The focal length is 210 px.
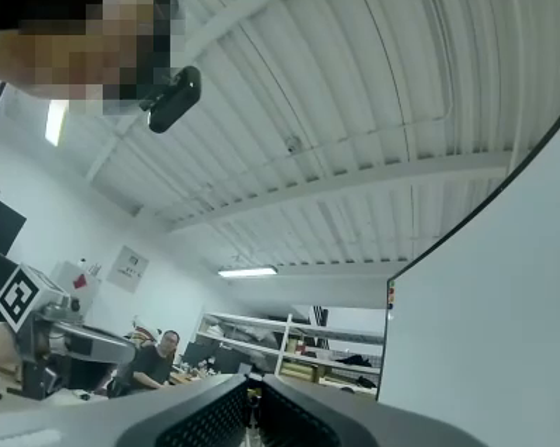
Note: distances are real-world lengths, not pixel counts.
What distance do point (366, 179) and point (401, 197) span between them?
0.474 m

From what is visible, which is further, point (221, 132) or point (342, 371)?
point (342, 371)

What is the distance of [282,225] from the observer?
269.1 centimetres

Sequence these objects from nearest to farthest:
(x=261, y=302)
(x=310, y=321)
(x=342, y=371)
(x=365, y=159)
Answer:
(x=365, y=159) < (x=342, y=371) < (x=261, y=302) < (x=310, y=321)

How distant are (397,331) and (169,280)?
324.9 cm

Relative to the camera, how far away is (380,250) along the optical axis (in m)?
2.605

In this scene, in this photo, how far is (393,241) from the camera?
7.912 feet

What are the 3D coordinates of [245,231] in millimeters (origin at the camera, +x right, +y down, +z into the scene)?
(-473, 99, 2936)

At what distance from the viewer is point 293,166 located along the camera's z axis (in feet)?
6.512

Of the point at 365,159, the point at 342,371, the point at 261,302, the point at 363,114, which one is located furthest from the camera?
the point at 261,302

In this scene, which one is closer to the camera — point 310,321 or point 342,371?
point 342,371

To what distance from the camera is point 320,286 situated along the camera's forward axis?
3503 millimetres

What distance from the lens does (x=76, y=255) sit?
6.606ft

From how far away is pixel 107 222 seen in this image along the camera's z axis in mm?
2468

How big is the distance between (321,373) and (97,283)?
2.894m

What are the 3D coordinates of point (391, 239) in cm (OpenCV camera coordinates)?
(130.8, 14.8, 239.6)

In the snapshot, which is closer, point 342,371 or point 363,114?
point 363,114

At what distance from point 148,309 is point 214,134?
2.559 m

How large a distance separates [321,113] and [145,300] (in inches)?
123.20

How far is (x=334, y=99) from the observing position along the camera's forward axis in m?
1.444

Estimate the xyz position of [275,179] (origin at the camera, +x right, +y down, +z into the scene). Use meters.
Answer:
(-0.045, -0.440, 2.147)

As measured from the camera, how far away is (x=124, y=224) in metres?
2.666

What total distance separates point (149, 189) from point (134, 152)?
0.615m
